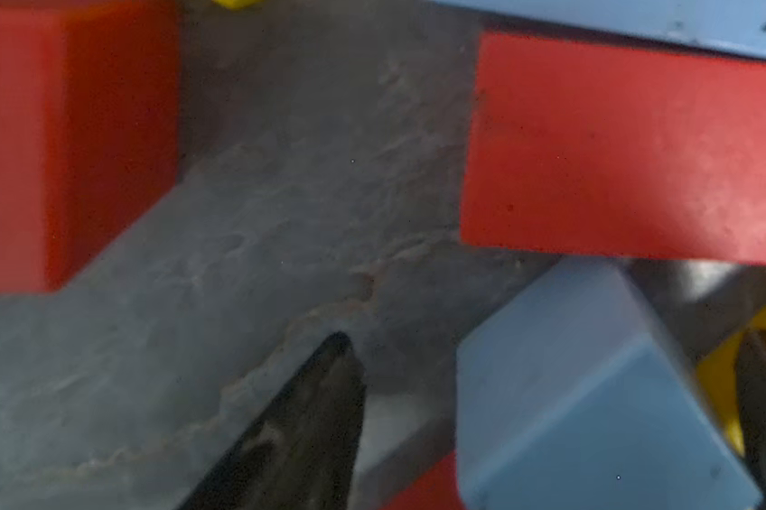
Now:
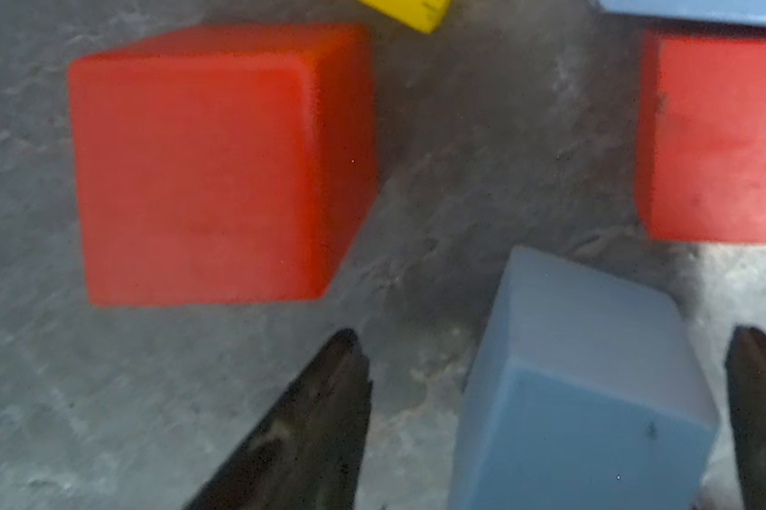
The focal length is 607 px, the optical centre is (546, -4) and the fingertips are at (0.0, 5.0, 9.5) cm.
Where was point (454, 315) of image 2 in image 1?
[256, 320]
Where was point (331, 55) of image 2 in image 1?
[97, 19]
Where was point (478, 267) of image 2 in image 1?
[287, 268]
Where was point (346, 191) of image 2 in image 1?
[114, 175]
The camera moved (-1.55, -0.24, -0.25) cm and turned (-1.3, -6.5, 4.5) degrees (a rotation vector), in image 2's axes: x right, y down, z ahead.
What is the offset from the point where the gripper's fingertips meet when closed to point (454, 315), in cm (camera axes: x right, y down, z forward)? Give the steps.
Match in image 1: (256, 320)
Lens distortion: small
Corrected for the turn = (256, 320) rotated by (1.3, 6.5, -4.5) degrees = (363, 307)
Disparity in x = 363 - 454 = -91 px
Pixels from centre = 363 - 546 = -183 px
Depth = (focal length * move right - pixels from centre * move ahead) / disparity = (607 * (-1.55) - (-183) * (-0.25)) / (-91) = (-940.85 - 45.75) / (-91) = -986.6 / (-91) = 10.8 cm
Right of the camera: about -1.6 cm
Down from the camera: about 5.3 cm
Offset = (right, down, depth) - fingertips = (-1.6, 5.3, 10.8) - (0.0, 5.0, 9.5) = (-1.6, 0.3, 1.3) cm
Would closing now pinch that exact spot? maybe
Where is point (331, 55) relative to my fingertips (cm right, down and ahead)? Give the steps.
Match in image 1: (97, 19)
Lens distortion: small
Corrected for the turn = (97, 19) rotated by (1.3, 6.5, -4.5) degrees = (198, 34)
Disparity in x = 198 - 331 = -133 px
Pixels from centre = 198 - 546 = -348 px
Depth = (focal length * move right - pixels from centre * move ahead) / disparity = (607 * (-1.55) - (-348) * (-0.25)) / (-133) = (-940.85 - 87) / (-133) = -1027.85 / (-133) = 7.7 cm
Right of the camera = (x - centre x) * depth / focal length = (331 - 546) * 7.7 / 607 = -2.7 cm
Down from the camera = (y - centre y) * depth / focal length = (55 - (-4)) * 7.7 / 607 = 0.7 cm
Offset = (right, down, depth) - fingertips = (-2.7, 0.7, 7.7) - (0.0, 5.0, 9.5) = (-2.7, -4.3, -1.8) cm
Would closing now pinch that exact spot? no
